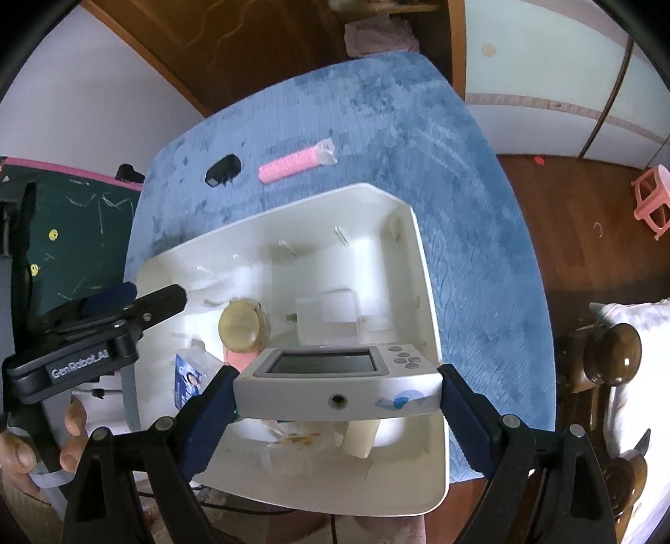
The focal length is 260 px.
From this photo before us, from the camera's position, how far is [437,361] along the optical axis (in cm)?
14.1

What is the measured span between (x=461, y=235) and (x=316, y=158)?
0.19 m

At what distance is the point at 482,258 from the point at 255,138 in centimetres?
37.3

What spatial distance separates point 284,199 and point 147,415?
31.5 centimetres

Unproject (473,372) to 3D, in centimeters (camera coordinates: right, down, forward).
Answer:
(12.6, 8.8, 19.9)

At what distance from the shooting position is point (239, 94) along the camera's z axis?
1.16 metres

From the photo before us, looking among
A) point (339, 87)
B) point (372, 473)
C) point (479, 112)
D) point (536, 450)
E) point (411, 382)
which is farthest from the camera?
point (479, 112)

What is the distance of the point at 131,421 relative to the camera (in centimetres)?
30.7

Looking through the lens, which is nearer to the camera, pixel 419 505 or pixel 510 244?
pixel 419 505

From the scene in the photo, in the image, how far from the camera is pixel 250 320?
24.6 cm

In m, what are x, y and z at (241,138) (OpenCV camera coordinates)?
(-0.159, -0.234, 0.388)

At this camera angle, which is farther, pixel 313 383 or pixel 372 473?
pixel 372 473

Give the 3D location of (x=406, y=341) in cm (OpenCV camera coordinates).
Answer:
(6.5, 6.3, 22.6)

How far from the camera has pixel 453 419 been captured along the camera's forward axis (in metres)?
0.08

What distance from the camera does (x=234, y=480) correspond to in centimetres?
17.2

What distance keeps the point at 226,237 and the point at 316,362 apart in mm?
168

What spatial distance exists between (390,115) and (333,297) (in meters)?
0.26

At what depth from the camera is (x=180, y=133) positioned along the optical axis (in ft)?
3.48

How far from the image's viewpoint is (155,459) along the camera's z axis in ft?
0.15

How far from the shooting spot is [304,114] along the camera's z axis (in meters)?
0.36

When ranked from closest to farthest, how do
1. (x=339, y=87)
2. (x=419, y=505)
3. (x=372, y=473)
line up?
(x=419, y=505) < (x=372, y=473) < (x=339, y=87)

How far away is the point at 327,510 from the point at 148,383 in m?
0.24

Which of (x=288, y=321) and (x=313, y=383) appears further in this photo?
(x=288, y=321)
